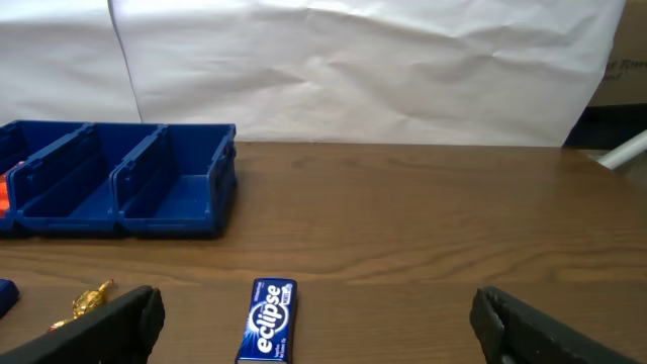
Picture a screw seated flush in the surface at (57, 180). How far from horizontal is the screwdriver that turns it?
1°
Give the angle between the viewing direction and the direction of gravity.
60°
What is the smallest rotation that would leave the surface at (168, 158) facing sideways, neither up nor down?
2°
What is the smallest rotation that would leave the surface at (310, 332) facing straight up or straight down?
0°
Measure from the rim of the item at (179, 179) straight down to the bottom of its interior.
3in
